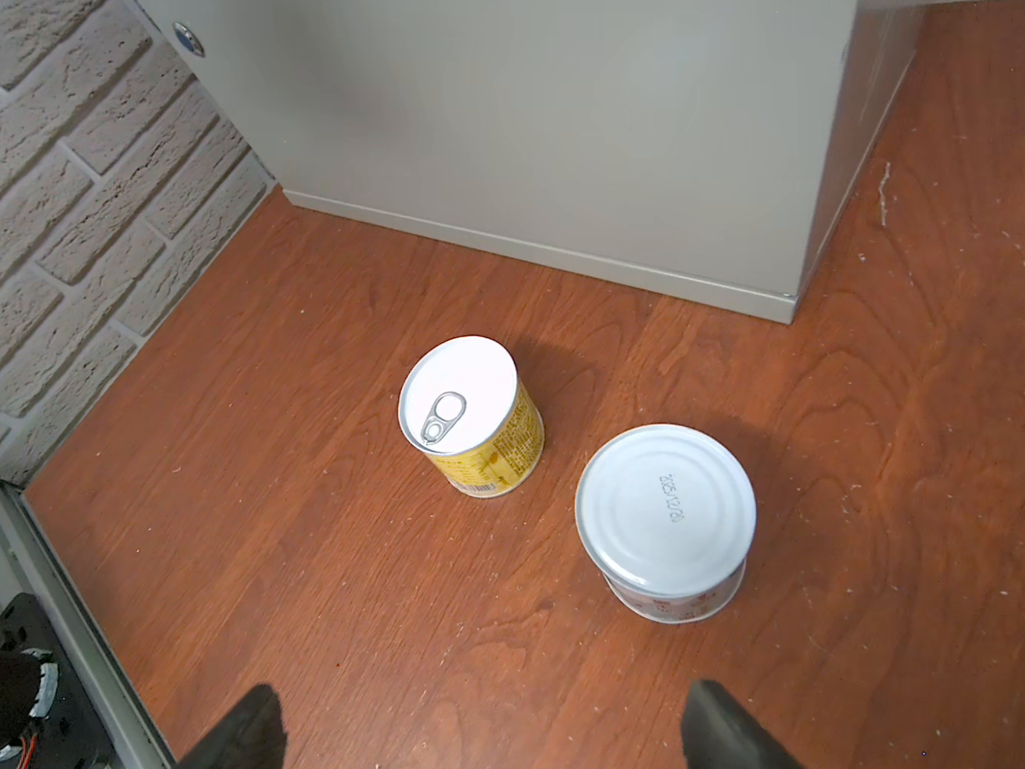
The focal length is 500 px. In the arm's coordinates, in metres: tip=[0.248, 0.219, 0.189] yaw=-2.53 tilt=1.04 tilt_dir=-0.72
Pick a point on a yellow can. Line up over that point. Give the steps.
Yellow can: at (470, 417)
Going straight down, the gripper lands at: (614, 723)
Error right in the picture ≈ -0.053 m
Error up in the picture ≈ 0.142 m
Picture right, in the arm's axes = (cos(yaw), sin(yaw)) = (cos(-2.53), sin(-2.53)) = (-0.819, -0.574)
Picture up, in the arm's axes = (-sin(yaw), cos(yaw)) = (0.574, -0.819)
Move = error right × picture right + error up × picture up = -0.053 × (-0.819, -0.574) + 0.142 × (0.574, -0.819) = (0.125, -0.086) m
Target = tip + move = (0.248, 0.219) + (0.125, -0.086) = (0.373, 0.133) m
Length of the move = √(0.125² + (-0.086)²) = 0.152 m
Lined up before the move (within 0.02 m)? 0.152 ≥ 0.02, so no
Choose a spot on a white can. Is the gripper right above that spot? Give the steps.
White can: at (665, 507)
Going straight down, the gripper lands at: (614, 723)
Error right in the picture ≈ 0.041 m
Error up in the picture ≈ 0.078 m
Picture right, in the arm's axes = (cos(yaw), sin(yaw)) = (cos(-2.53), sin(-2.53)) = (-0.819, -0.574)
Picture up, in the arm's axes = (-sin(yaw), cos(yaw)) = (0.574, -0.819)
Move = error right × picture right + error up × picture up = 0.041 × (-0.819, -0.574) + 0.078 × (0.574, -0.819) = (0.011, -0.087) m
Target = tip + move = (0.248, 0.219) + (0.011, -0.087) = (0.259, 0.132) m
Length of the move = √(0.011² + (-0.087)²) = 0.088 m
Lined up (within 0.02 m)? 0.088 ≥ 0.02, so no
